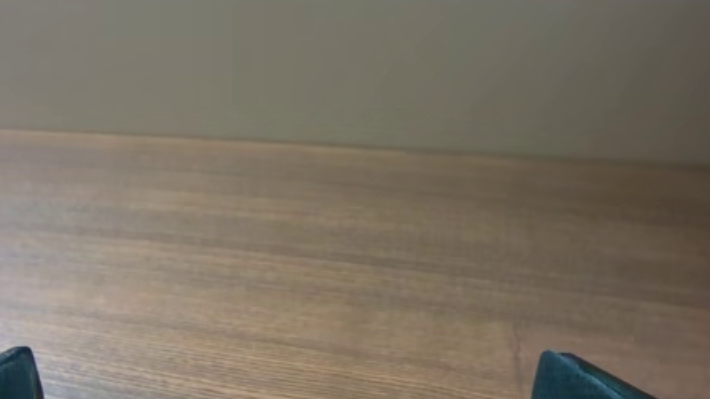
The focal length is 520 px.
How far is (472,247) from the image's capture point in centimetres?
45.3

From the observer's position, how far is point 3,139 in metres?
0.62

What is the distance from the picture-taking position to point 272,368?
32.9 cm

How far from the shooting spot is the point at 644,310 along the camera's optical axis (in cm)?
39.3

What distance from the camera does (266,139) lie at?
0.63m

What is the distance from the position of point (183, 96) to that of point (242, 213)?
213mm

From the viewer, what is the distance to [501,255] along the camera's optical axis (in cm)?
44.6

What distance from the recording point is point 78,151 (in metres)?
0.60

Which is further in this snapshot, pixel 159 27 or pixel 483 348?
pixel 159 27

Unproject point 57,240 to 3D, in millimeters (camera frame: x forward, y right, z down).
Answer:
(437, -267, 37)

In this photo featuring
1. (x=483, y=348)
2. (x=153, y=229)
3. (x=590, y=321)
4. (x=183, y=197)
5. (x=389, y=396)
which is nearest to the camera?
(x=389, y=396)

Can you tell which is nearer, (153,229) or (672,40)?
(153,229)

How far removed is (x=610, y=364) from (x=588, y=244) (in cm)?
14.0

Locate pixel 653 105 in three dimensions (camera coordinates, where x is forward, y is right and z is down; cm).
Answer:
(57.4, 31.2, -9.9)

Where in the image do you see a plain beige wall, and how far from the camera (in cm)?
[304, 13], 54.8 cm

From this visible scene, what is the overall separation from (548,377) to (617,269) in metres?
0.38

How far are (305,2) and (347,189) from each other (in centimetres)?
20.6

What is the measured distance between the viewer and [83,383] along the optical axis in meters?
0.31
